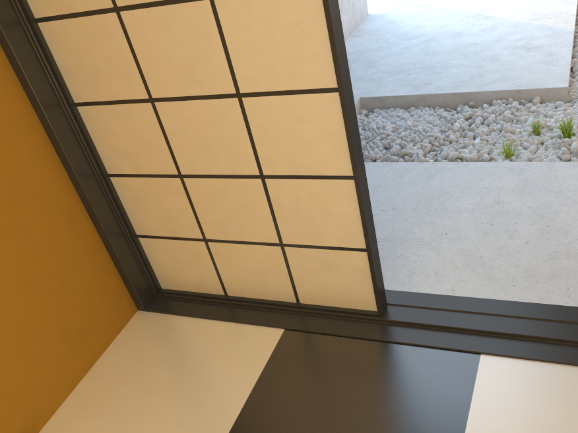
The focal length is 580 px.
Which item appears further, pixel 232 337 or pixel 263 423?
pixel 232 337

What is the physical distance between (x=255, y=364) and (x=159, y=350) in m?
0.39

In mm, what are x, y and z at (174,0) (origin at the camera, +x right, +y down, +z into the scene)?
(-294, -553, 1567)

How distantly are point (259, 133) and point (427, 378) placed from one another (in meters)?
0.87

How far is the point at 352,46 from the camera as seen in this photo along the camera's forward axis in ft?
15.1

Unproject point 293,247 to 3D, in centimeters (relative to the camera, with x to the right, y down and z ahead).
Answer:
(1, 10, 192)

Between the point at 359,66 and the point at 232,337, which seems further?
the point at 359,66

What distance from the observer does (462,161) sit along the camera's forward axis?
300cm

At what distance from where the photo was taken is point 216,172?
1.85 metres

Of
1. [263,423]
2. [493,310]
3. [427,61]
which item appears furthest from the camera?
[427,61]

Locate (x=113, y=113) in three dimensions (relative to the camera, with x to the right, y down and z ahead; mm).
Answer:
(-547, -319, 1875)

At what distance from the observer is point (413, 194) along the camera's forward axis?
279cm

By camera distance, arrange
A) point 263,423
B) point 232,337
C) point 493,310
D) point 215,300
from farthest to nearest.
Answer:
point 215,300 > point 232,337 > point 493,310 > point 263,423

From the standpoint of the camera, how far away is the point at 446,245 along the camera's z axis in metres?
2.41

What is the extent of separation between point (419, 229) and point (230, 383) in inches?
44.9

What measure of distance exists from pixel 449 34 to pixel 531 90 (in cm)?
120

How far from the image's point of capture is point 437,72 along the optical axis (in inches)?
150

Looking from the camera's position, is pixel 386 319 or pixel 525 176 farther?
pixel 525 176

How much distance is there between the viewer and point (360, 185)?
1659mm

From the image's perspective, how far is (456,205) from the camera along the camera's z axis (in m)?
2.63

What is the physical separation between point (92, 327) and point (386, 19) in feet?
12.6

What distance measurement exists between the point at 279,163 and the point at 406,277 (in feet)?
2.77

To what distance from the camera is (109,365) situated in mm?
2054
